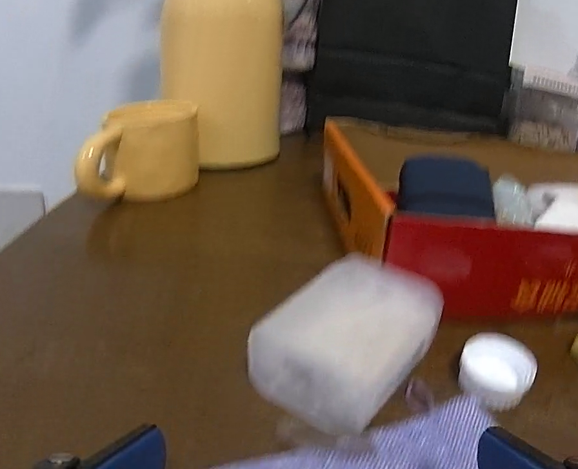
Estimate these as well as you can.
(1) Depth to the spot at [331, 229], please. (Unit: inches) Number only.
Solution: 15
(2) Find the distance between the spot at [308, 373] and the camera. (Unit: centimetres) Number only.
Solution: 19
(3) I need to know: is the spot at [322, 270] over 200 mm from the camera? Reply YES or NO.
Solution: YES.
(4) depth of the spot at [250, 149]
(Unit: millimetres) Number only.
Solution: 523
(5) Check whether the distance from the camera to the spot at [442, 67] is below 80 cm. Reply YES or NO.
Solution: YES.
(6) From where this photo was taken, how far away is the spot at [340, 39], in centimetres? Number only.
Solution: 60
